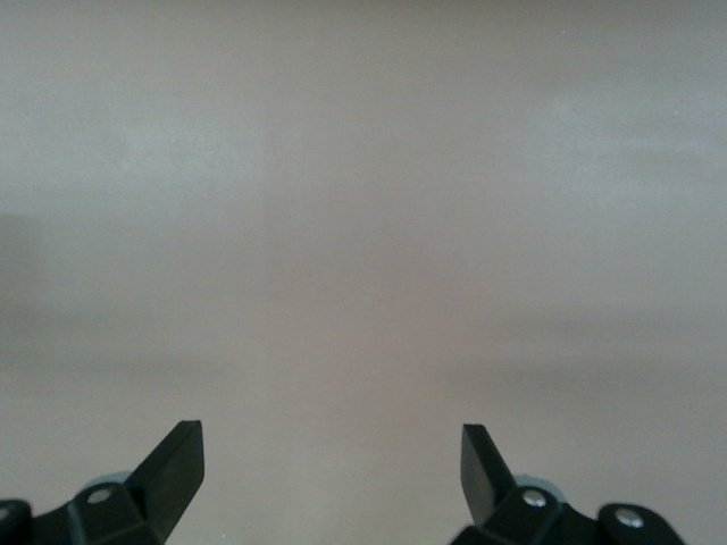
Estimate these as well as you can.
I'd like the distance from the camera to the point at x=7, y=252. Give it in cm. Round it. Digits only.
58
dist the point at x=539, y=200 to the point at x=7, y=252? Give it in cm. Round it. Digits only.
70
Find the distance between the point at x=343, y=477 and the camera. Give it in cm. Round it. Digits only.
61
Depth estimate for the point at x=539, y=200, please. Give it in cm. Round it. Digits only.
55
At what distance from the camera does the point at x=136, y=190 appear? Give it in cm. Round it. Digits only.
56
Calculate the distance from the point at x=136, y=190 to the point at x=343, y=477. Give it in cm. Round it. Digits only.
48
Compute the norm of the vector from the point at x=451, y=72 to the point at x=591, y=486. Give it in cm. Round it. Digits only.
59
